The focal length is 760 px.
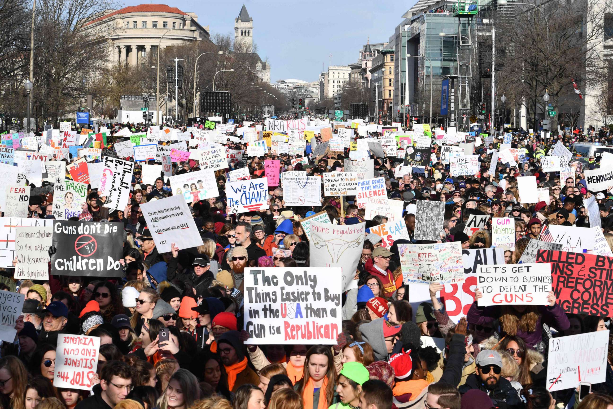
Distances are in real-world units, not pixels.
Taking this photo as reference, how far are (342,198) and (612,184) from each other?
16.6 ft

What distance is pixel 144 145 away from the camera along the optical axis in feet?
67.4

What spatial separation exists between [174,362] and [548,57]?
4152cm

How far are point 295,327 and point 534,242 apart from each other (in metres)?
3.77

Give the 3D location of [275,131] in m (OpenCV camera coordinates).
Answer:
(-1.20, -2.80, 29.33)

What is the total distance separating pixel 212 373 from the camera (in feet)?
18.3

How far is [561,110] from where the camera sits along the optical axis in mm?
65188

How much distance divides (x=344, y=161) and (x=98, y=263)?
947 centimetres

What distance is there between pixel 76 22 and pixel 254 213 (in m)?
42.6

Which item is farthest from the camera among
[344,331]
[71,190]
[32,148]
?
[32,148]

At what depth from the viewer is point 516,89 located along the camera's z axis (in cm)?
5225

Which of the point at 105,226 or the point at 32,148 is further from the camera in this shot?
the point at 32,148

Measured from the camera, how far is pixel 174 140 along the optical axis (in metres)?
30.6

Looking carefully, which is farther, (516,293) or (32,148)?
(32,148)

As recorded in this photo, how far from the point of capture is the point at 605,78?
38.8 m

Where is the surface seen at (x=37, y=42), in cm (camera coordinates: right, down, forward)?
(-1545, -933, 4381)

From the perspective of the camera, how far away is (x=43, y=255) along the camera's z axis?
8.33 meters

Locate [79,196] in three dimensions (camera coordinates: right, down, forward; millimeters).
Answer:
(-3598, -133, 12078)

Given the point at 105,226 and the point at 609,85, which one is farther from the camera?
the point at 609,85

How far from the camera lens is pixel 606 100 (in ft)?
153

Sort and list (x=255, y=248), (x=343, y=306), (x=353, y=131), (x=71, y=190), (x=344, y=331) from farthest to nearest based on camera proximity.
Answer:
(x=353, y=131), (x=71, y=190), (x=255, y=248), (x=343, y=306), (x=344, y=331)

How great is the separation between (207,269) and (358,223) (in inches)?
78.3

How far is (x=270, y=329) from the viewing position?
5988 millimetres
